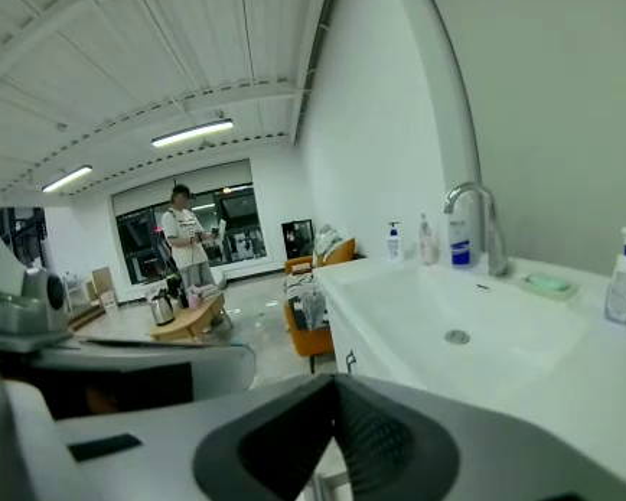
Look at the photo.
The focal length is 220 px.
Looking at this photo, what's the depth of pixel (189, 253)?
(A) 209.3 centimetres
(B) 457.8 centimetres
A
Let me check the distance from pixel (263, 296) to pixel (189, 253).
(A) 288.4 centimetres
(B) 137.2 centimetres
B
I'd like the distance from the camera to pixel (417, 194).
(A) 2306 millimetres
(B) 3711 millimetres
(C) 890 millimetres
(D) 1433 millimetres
C
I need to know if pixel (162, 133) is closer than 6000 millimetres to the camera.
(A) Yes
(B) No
A
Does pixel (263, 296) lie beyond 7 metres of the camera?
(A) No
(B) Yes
A
